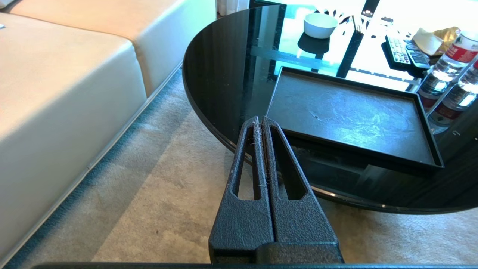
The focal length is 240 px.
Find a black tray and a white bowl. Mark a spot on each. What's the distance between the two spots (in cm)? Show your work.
Black tray: pixel (360, 118), depth ≈ 55.4 cm
White bowl: pixel (321, 23), depth ≈ 87.3 cm
Gap in the image plane ≈ 37.0 cm
Depth gap = 87.3 - 55.4 = 31.9 cm
Total distance = sqrt(gap in the image plane^2 + depth gap^2) = sqrt(37.0^2 + 31.9^2) = 48.9 cm
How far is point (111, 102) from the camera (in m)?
0.800
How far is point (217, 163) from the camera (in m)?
0.989
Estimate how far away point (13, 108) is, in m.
0.547
